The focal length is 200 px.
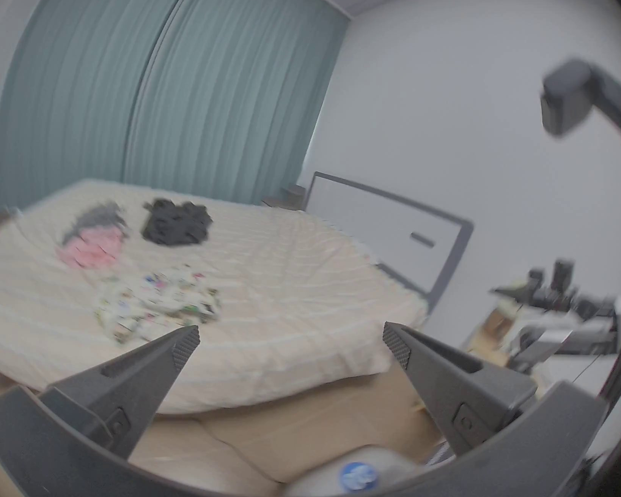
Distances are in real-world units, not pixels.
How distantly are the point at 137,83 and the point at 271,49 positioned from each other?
4.122 ft

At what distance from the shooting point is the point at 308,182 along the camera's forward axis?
199.0 cm

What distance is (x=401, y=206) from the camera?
1145 millimetres

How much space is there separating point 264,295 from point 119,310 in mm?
409

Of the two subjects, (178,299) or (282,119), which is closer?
(178,299)

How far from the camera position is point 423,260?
1017 millimetres

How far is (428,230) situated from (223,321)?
1058mm

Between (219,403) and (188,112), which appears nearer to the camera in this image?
(219,403)

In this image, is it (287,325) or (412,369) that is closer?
(412,369)

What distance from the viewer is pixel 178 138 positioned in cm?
129.0

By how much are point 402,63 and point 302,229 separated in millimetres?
1520

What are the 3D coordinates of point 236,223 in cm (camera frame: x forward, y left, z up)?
(114.3, 45.4, 15.0)

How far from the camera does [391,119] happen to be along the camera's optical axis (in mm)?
1203

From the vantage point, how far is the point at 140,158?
1180 millimetres

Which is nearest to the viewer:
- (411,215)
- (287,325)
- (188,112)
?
(287,325)

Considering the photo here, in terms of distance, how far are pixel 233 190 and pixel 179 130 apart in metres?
0.75

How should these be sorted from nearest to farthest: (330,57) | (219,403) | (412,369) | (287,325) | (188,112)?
(412,369) < (219,403) < (287,325) < (188,112) < (330,57)

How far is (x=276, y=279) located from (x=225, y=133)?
152.2cm

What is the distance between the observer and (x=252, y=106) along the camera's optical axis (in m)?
1.50

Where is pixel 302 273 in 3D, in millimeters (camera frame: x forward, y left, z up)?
(840, 33, -106)

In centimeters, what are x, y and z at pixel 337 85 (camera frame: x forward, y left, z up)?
(167.5, -32.7, 170.0)

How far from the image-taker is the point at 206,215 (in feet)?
3.04

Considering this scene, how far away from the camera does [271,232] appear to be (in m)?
1.19
